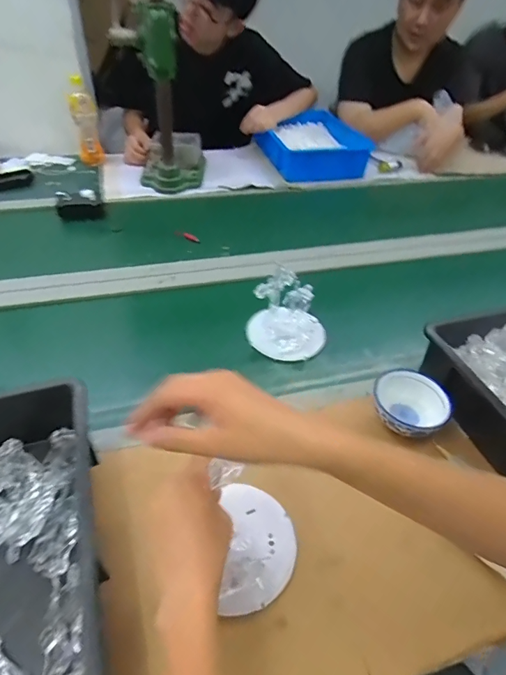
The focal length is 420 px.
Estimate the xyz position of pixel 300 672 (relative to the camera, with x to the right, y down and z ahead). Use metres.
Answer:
(0.042, 0.298, 0.370)

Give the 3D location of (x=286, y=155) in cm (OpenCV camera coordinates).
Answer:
(9.7, -53.0, 121.3)

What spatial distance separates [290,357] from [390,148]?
129.0 cm

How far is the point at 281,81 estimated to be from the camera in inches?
60.21

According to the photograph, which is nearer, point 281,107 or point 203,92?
point 203,92

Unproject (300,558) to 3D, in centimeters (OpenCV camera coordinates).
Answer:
(4.9, 23.3, 43.7)

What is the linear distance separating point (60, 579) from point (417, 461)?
348mm

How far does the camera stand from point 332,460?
0.292 metres

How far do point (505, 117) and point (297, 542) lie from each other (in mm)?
2591

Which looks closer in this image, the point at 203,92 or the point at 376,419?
the point at 376,419

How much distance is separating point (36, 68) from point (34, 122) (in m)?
0.153

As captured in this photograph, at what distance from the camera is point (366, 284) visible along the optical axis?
1.002 metres

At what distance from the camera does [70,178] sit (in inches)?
44.49

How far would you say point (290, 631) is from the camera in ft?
1.286

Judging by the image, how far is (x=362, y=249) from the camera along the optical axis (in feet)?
3.120

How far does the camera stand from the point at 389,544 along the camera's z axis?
0.445 meters

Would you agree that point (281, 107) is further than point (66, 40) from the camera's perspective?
Yes

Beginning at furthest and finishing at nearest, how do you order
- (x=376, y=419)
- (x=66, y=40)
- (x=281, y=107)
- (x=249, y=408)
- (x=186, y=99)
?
(x=281, y=107) → (x=186, y=99) → (x=66, y=40) → (x=376, y=419) → (x=249, y=408)

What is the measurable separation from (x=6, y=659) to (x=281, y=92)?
1.766m

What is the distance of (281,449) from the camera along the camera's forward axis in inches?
11.54

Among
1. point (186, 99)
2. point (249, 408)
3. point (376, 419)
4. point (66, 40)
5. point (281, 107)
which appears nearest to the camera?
point (249, 408)

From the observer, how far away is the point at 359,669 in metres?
0.378

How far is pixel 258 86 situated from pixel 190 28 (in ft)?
1.182
